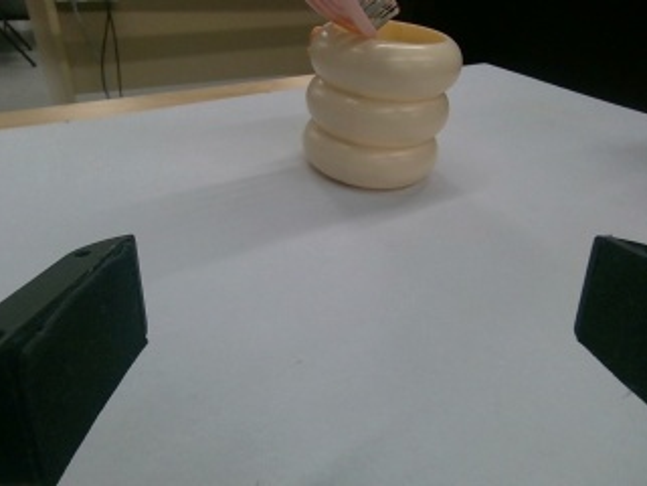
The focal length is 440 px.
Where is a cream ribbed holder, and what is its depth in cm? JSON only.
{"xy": [381, 104], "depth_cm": 28.2}
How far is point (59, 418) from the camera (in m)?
0.06
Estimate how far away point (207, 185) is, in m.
0.31
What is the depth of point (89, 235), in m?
0.25
